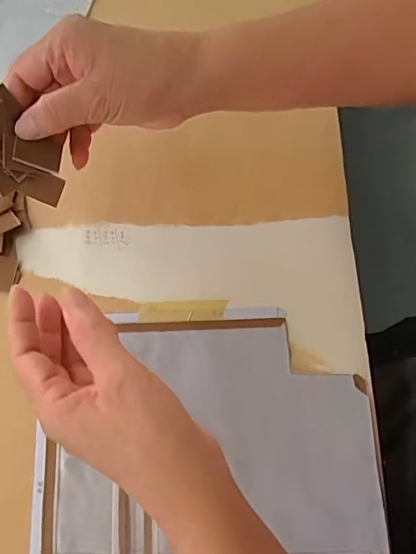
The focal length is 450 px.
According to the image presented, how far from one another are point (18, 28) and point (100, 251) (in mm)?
240

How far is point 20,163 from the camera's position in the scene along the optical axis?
1.019 ft

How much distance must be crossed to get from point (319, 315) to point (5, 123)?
0.264 meters

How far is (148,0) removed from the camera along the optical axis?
1.570ft

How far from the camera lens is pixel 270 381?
0.339 meters

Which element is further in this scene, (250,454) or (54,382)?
(250,454)

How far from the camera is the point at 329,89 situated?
1.183 feet

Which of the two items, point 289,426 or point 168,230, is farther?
point 168,230

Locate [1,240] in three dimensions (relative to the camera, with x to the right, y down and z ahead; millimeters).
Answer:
(-170, -27, 358)

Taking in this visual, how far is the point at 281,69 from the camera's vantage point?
13.46 inches

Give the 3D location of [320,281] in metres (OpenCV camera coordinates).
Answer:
(0.086, 0.009, 0.377)

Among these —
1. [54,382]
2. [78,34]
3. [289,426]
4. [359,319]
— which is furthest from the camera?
[359,319]

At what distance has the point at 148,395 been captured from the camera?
0.654 ft

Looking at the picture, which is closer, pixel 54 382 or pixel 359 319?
pixel 54 382

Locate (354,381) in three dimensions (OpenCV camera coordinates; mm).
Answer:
(107, 82, 345)

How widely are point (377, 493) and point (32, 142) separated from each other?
338 millimetres

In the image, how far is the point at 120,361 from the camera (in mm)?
210

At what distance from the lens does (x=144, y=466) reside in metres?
0.190

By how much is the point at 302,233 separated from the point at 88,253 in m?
0.175

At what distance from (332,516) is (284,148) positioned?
0.292 metres

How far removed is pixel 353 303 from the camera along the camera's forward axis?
0.371 m

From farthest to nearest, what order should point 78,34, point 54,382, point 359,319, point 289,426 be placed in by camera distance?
1. point 359,319
2. point 289,426
3. point 78,34
4. point 54,382

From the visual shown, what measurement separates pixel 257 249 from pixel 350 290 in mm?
79
